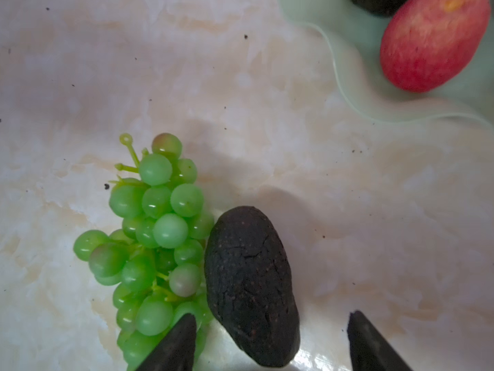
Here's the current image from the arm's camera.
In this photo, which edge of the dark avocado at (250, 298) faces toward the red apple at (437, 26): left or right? right
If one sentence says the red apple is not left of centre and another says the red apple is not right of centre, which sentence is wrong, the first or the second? the second
